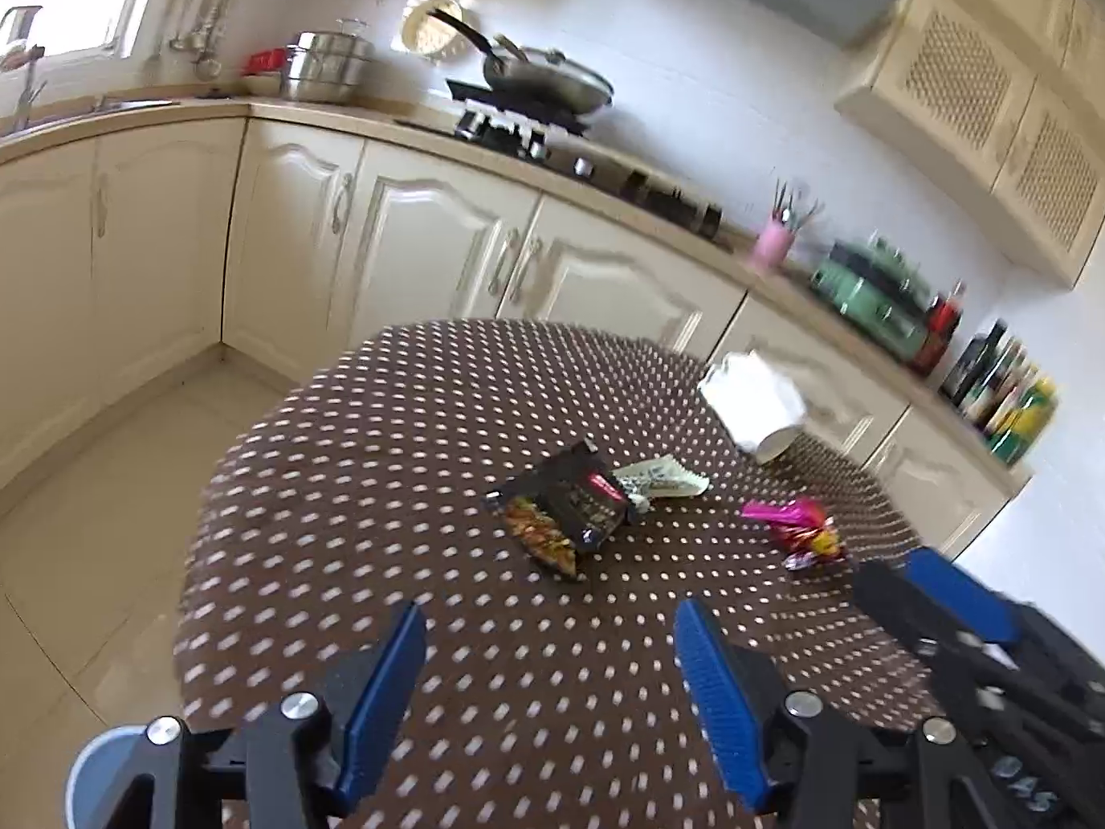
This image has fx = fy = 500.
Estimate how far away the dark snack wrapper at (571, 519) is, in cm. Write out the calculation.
True size ~ 5.0 cm
Opposite edges: (536, 466), (592, 551)
Size in pixels = sqrt((592 - 536)**2 + (551 - 466)**2) = 102 px
Distance = focal length * true size / size in pixels = 500 * 5.0 / 102 = 24.5 cm
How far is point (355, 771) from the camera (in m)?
0.062
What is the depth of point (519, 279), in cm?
89.6
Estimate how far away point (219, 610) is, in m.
0.143
